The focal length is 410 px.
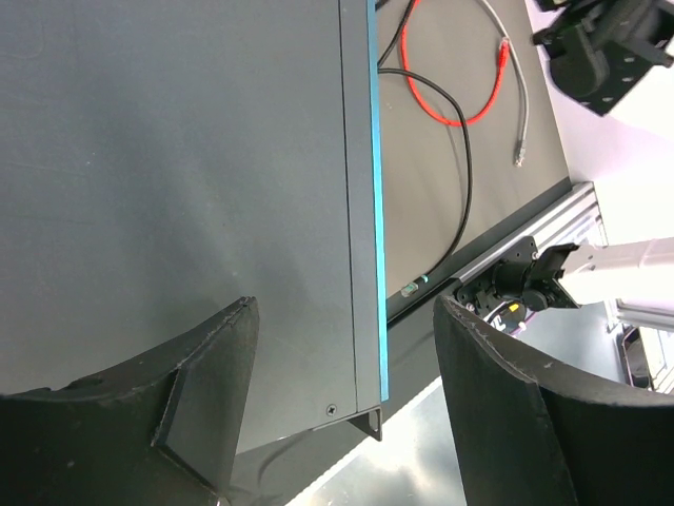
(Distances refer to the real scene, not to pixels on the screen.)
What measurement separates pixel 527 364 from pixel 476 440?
0.029 meters

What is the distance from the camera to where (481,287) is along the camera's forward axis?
0.655m

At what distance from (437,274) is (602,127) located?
42.8 cm

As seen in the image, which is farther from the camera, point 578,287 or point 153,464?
point 578,287

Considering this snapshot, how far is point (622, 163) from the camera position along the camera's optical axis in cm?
73.9

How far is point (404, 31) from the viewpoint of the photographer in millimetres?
566

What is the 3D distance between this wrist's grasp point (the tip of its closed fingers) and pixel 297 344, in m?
0.044

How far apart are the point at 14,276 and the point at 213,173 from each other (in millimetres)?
72

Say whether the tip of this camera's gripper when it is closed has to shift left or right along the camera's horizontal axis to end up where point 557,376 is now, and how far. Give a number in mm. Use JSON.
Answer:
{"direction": "right", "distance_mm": 40}

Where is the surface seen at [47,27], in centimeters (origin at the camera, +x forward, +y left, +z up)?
(12.9, 9.3, 7.1)

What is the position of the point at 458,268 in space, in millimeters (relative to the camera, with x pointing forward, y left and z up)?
(648, -183, -23)

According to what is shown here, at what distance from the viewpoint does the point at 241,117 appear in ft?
0.537

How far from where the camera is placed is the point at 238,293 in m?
0.166

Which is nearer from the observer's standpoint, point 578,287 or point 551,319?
point 578,287

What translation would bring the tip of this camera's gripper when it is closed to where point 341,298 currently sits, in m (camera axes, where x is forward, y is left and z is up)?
(0.043, 0.001, -0.002)

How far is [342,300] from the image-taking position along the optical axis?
19.3 cm

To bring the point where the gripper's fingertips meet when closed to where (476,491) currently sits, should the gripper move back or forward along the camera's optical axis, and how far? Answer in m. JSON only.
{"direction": "back", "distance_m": 0.047}

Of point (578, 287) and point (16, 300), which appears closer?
point (16, 300)

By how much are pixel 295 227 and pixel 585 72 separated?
262 millimetres

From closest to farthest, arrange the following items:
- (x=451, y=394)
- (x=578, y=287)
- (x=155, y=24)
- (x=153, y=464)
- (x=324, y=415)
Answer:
(x=153, y=464) → (x=451, y=394) → (x=155, y=24) → (x=324, y=415) → (x=578, y=287)

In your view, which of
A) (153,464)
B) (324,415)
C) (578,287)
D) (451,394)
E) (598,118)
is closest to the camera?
(153,464)

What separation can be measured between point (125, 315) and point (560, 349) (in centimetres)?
82.3

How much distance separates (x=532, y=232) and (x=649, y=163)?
22.9 centimetres

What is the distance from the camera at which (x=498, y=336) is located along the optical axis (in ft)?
0.339

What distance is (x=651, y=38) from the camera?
0.934ft

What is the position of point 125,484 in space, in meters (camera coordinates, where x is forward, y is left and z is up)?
(0.065, 0.035, -0.037)

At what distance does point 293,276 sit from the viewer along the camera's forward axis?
0.179 m
